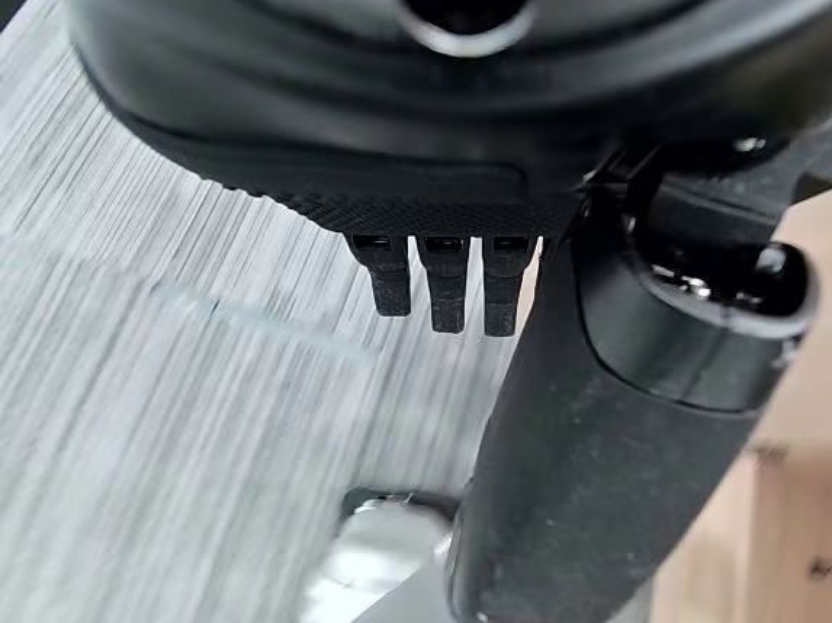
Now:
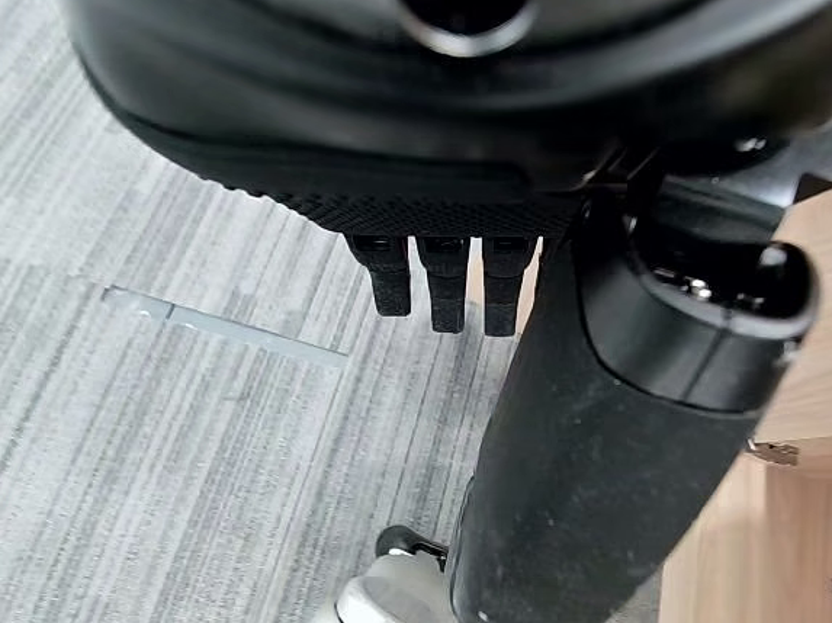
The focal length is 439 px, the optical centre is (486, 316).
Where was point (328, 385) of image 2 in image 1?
[361, 378]
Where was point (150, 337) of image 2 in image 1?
[197, 330]
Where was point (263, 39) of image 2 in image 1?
on the gripper
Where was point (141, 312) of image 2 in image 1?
[188, 307]
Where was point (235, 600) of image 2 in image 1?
[280, 570]
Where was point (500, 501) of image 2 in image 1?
on the gripper
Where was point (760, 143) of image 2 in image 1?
on the gripper
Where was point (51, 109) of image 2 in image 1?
[95, 107]
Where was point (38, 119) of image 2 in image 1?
[83, 116]
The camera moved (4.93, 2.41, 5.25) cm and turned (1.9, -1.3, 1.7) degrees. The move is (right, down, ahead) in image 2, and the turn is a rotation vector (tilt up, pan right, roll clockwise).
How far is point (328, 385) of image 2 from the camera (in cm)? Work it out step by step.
Match in image 1: (361, 378)
Lens distortion: small
With the camera's turn undone = (361, 378) rotated by (-1.9, 1.3, -1.7) degrees = (373, 396)
Shift in x = 373 - 328 = 45 px
Pixels from centre = 373 - 486 = -113 px
Depth = (focal length · move right - pixels from centre · move ahead) / shift = (439 · 4.93 - (-113) · 5.25) / 45 = (2164.27 - (-593.25)) / 45 = 2757.52 / 45 = 61.3 cm
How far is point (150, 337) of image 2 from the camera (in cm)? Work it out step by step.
Match in image 1: (197, 330)
Lens distortion: small
With the camera's turn undone = (197, 330) rotated by (-1.9, 1.3, -1.7) degrees = (211, 353)
Shift in x = 211 - 150 = 61 px
Pixels from centre = 211 - 486 = -275 px
Depth = (focal length · move right - pixels from centre · move ahead) / shift = (439 · 4.93 - (-275) · 5.25) / 61 = (2164.27 - (-1443.75)) / 61 = 3608.02 / 61 = 59.1 cm
